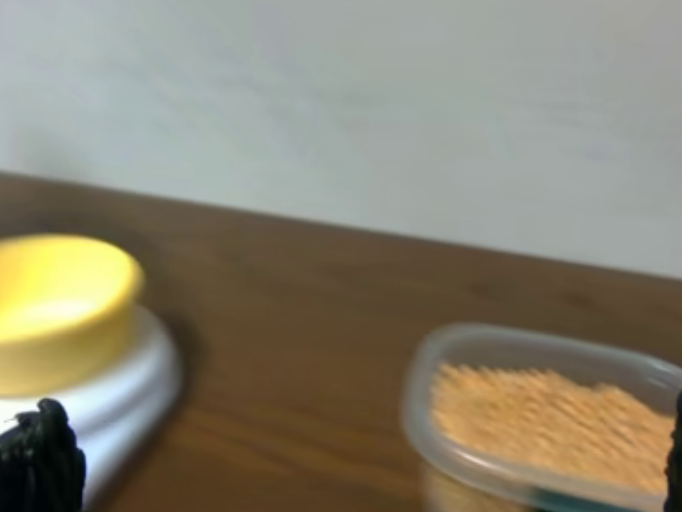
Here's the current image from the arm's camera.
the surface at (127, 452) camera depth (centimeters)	32.8
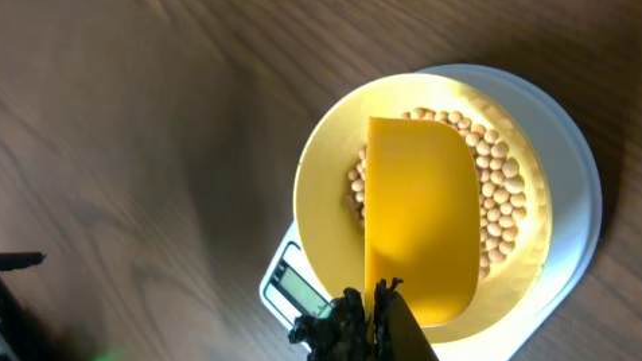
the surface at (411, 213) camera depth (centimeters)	11.3
